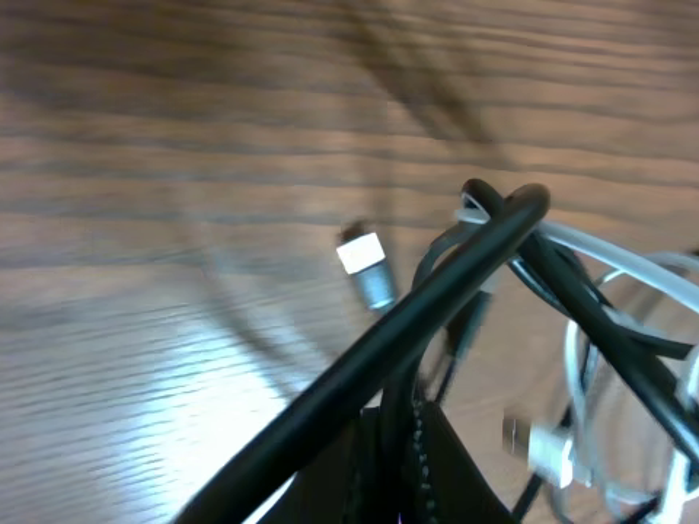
What's the camera's distance to point (309, 210) in millimetres? Tell me briefly.
Answer: 180 mm or so.
Which of point (396, 139) and point (654, 149) is the camera farther from? Tell me briefly.
Answer: Farther: point (654, 149)
which one is more distant point (551, 412) or point (235, 267)
Tell me briefly.
Answer: Point (551, 412) lies farther out.
how far is it point (386, 50) to point (551, 412)
(Unit: millimetres) Tell me briefly.
Answer: About 204 mm, straight-line.
